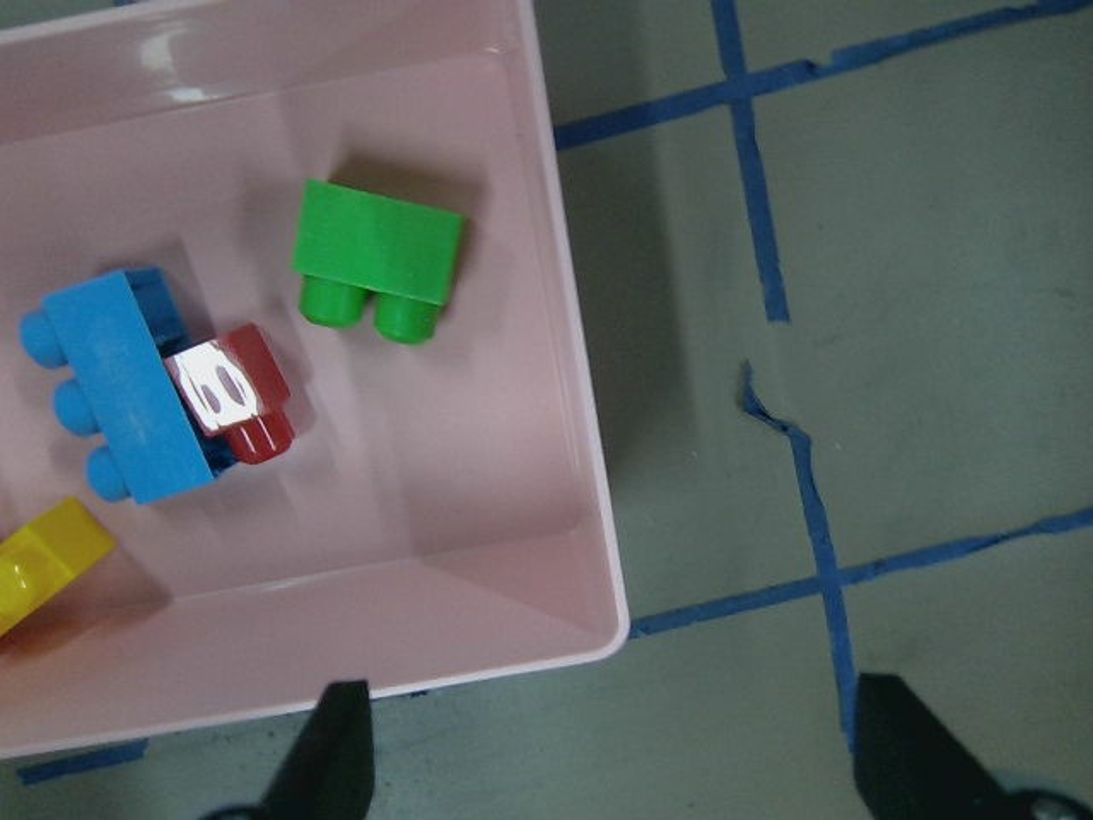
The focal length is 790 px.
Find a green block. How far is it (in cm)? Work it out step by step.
Position in the image: (362, 240)
Edges: (296, 247), (451, 281)
Size in pixels = √((451 − 296)² + (281 − 247)²) = 159 px
Actual size ≈ 6.7 cm
Distance from the camera = focal length × actual size / size in pixels = 790 × 6.7 / 159 = 33.3 cm
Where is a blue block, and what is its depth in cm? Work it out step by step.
Position in the image: (89, 325)
Edges: (85, 284), (161, 498)
Size in pixels = √((161 − 85)² + (498 − 284)²) = 227 px
Actual size ≈ 9.9 cm
Distance from the camera = focal length × actual size / size in pixels = 790 × 9.9 / 227 = 34.5 cm
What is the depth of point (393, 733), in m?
0.438
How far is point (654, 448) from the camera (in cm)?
40.2
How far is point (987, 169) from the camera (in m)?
0.374
